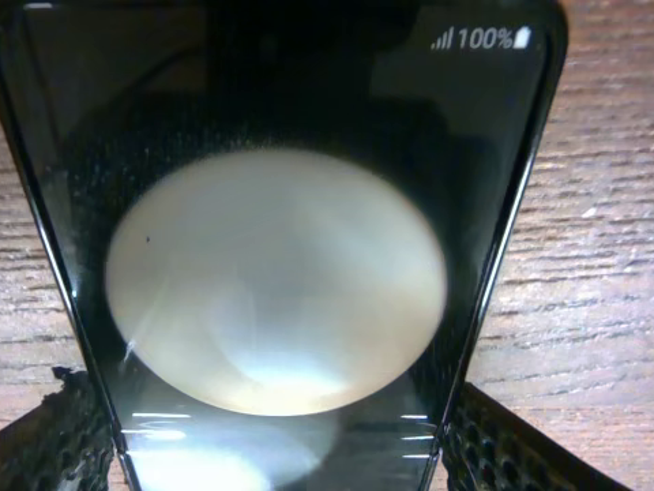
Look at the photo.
<question>The spot at (647, 308) — depth, in metres?</question>
<answer>About 0.088 metres.</answer>
<question>In this picture, how far from the camera is the spot at (579, 329), in metres?</question>
<answer>About 0.089 metres.</answer>
<question>What's the distance from my viewpoint to the spot at (623, 304), in metres?</question>
<answer>About 0.086 metres.</answer>
